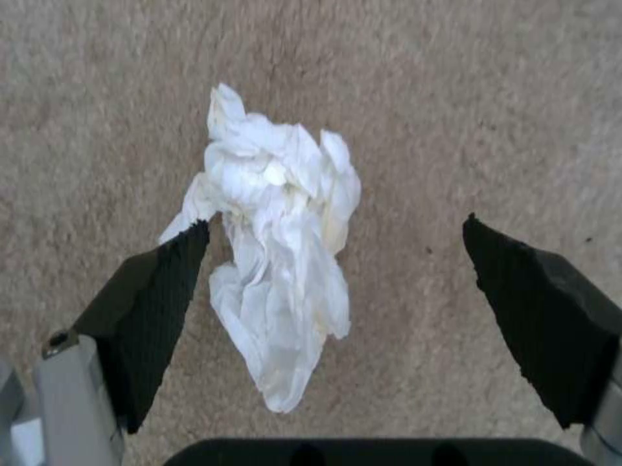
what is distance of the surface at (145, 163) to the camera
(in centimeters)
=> Approximately 14.4 cm
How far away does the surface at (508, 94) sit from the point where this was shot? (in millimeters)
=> Approximately 145 mm
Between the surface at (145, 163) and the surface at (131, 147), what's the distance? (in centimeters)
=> Approximately 0.9 cm
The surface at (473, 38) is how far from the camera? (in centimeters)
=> Approximately 14.6 cm
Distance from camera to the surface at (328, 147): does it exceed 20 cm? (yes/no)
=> No
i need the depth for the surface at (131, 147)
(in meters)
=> Approximately 0.144 m
